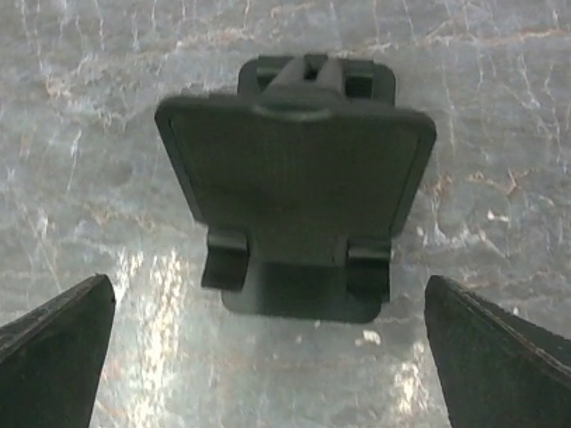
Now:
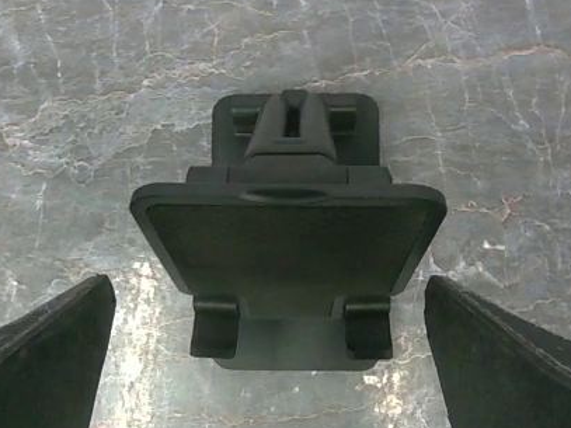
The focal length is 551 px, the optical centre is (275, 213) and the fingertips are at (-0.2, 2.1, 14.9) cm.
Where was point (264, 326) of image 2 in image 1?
[271, 270]
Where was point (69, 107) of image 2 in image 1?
[107, 63]
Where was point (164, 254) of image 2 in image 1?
[183, 175]
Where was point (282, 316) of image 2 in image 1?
[289, 259]
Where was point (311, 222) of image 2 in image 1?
[314, 143]
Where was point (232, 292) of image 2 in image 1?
[243, 224]
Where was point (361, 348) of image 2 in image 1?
[359, 291]
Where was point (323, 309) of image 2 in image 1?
[327, 250]
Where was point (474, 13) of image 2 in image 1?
out of view
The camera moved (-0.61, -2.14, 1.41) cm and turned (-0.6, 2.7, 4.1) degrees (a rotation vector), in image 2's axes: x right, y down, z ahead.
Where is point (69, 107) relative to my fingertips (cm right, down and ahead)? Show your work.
Match in image 1: (107, 63)
Lens distortion: small
Without the rotation = (107, 63) rotated by (0.6, -2.7, -4.1) degrees = (67, 68)
Shift in y = 68 − 107 = -39 px
Pixels from centre = 68 − 213 = -145 px
Depth = (focal length × move down − pixels from centre × move ahead) / shift = (551 × (-2.14) − (-145) × 1.41) / (-39) = (-1179.14 − (-204.45)) / (-39) = -974.69 / (-39) = 25.0 cm
Right of the camera = (x − centre x) × depth / focal length = (69 − 275) × 25.0 / 551 = -9.3 cm
Down from the camera = (y − centre y) × depth / focal length = (107 − 213) × 25.0 / 551 = -4.8 cm
From the fingertips = (right, down, depth) − fingertips = (-9.3, -4.8, 25.0) − (-0.2, 2.1, 14.9) = (-9.1, -6.9, 10.1) cm
Would the fingertips close on that exact spot? no
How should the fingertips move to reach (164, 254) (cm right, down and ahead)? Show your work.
Match in image 1: (183, 175)
Lens distortion: small
Without the rotation = (183, 175) rotated by (0.6, -2.7, -4.1) degrees = (153, 177)
Shift in y = 177 − 254 = -77 px
Pixels from centre = 177 − 213 = -36 px
Depth = (focal length × move down − pixels from centre × move ahead) / shift = (551 × (-2.14) − (-36) × 1.41) / (-77) = (-1179.14 − (-50.76)) / (-77) = -1128.38 / (-77) = 14.7 cm
Right of the camera = (x − centre x) × depth / focal length = (164 − 275) × 14.7 / 551 = -3.0 cm
Down from the camera = (y − centre y) × depth / focal length = (254 − 213) × 14.7 / 551 = 1.1 cm
From the fingertips = (right, down, depth) − fingertips = (-3.0, 1.1, 14.7) − (-0.2, 2.1, 14.9) = (-2.8, -1.0, -0.2) cm
Would the fingertips close on that exact spot? maybe
